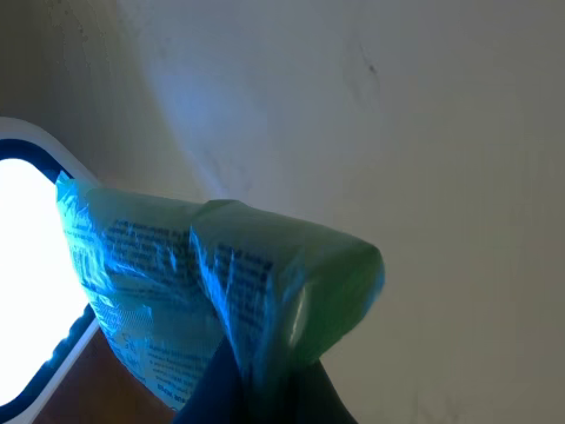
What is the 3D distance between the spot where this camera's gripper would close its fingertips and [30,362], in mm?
100

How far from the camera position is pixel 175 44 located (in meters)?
0.151

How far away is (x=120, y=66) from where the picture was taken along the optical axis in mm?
161

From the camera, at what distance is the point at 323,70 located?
0.147 m

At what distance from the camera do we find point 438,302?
0.211 metres

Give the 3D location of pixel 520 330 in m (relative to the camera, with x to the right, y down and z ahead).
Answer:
(0.129, 0.064, 0.212)

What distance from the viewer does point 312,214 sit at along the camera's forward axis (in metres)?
0.191

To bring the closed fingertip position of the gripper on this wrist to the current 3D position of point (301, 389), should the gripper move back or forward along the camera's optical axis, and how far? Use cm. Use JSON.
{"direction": "back", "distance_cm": 3.0}

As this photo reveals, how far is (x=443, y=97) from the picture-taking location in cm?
14.5

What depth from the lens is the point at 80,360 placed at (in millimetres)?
234

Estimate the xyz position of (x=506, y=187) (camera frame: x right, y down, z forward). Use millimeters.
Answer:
(93, -10, 163)

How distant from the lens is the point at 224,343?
82mm

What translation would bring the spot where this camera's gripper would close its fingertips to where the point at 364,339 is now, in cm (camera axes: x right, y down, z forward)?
(5.6, 4.6, 14.9)

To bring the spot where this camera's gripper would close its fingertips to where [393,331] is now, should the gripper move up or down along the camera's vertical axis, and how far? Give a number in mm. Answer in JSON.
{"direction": "down", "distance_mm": 38}

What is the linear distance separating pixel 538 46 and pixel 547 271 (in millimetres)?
108

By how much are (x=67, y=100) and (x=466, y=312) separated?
0.232 m

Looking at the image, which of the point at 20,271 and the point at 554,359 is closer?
the point at 20,271

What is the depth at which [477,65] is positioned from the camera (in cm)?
13.6

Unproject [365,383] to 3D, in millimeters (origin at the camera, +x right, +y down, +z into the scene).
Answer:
(59, 122, 275)

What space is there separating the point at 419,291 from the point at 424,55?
0.406 ft

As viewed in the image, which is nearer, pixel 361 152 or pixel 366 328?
pixel 361 152

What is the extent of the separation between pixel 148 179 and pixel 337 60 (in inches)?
4.40

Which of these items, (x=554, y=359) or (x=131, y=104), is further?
(x=554, y=359)

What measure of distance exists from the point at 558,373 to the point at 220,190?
22.1 cm

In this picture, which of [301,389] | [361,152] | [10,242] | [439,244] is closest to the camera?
[301,389]

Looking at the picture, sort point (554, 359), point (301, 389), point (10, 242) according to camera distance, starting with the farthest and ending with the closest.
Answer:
point (554, 359) > point (10, 242) > point (301, 389)

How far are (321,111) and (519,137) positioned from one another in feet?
0.249
